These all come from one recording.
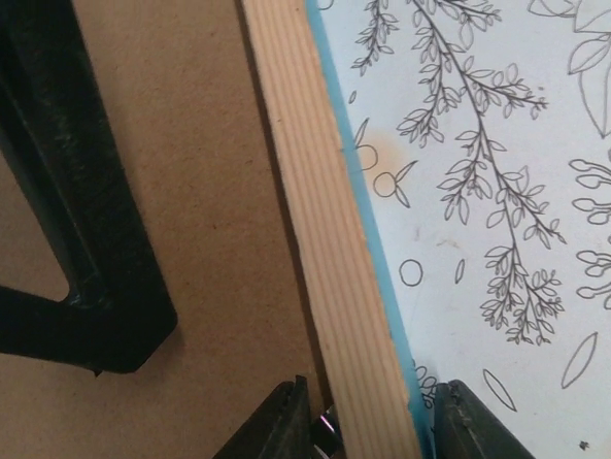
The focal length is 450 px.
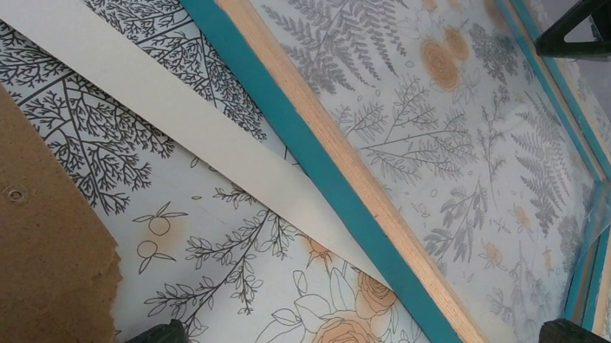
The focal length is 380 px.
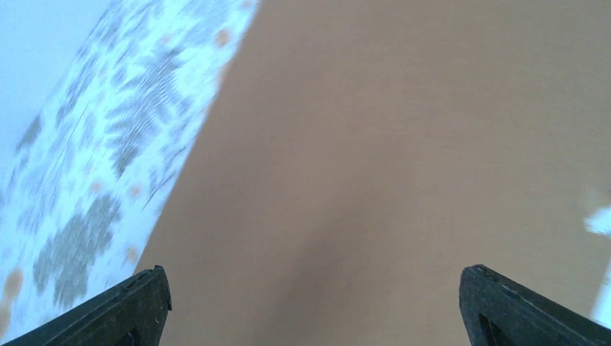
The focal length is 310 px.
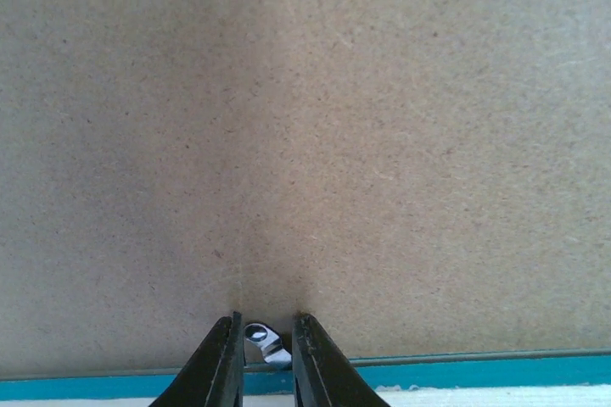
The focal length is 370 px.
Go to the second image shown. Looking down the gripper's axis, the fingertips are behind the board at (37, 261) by 15 mm.
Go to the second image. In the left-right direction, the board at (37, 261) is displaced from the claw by 90 mm to the left.
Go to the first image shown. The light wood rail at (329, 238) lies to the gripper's left.
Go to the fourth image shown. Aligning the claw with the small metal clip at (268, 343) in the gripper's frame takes 1 mm to the right and 4 mm down.
